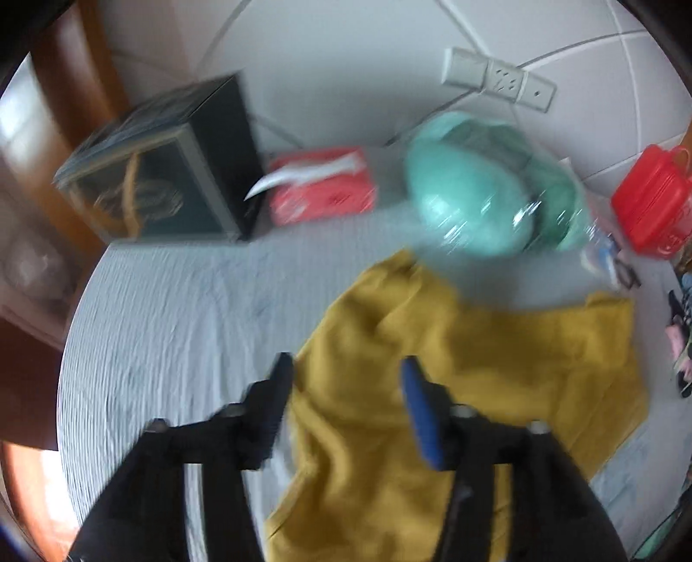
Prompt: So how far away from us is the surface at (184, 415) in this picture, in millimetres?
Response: The distance from the camera to the surface at (184, 415) is 224 millimetres.

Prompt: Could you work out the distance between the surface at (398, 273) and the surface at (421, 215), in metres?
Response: Between the surface at (398, 273) and the surface at (421, 215), the distance is 0.092 metres.

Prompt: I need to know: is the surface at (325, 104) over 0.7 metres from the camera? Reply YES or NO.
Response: NO.

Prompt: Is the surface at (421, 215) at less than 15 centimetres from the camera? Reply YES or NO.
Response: NO.

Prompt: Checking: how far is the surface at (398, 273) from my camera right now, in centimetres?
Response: The surface at (398, 273) has a depth from the camera of 27.2 centimetres.

